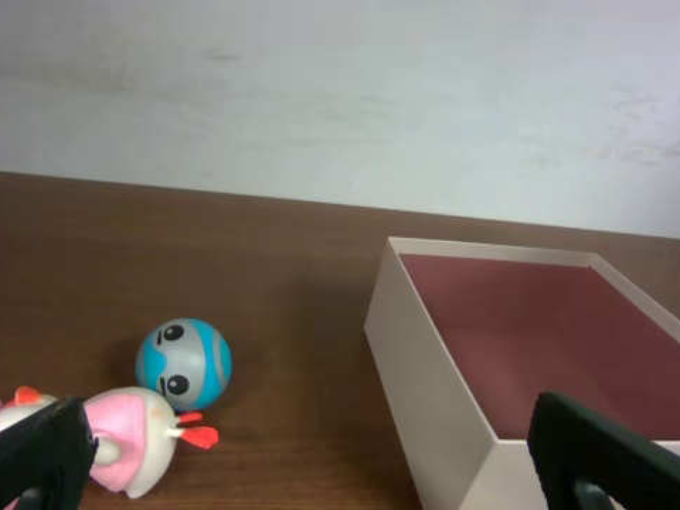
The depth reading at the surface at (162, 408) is 0.241 m.
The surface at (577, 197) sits 0.702 m from the camera.
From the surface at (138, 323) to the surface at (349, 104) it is 0.370 m.
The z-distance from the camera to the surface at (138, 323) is 0.361 m.
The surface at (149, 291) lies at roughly 0.400 m from the camera.
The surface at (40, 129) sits 0.535 m from the camera.
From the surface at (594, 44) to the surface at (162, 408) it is 0.644 m.
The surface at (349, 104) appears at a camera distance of 0.579 m.
